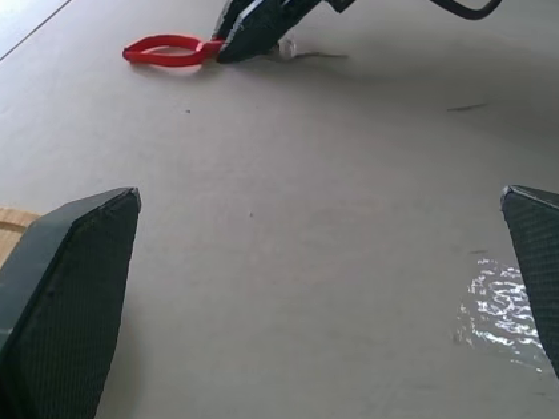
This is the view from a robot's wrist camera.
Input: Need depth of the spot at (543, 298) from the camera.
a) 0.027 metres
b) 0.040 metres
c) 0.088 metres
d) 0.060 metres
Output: c
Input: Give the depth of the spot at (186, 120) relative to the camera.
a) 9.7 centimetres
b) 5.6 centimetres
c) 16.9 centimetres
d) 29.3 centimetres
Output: d
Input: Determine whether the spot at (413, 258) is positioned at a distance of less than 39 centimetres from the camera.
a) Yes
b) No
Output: a
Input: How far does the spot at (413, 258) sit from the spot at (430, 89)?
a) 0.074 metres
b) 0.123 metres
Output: b
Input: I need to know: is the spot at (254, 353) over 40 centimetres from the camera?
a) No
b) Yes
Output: a
